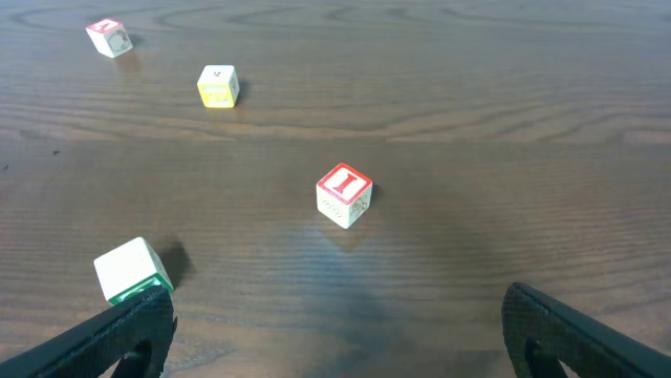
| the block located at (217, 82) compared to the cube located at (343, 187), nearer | The cube. |
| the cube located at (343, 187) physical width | 4 centimeters. |
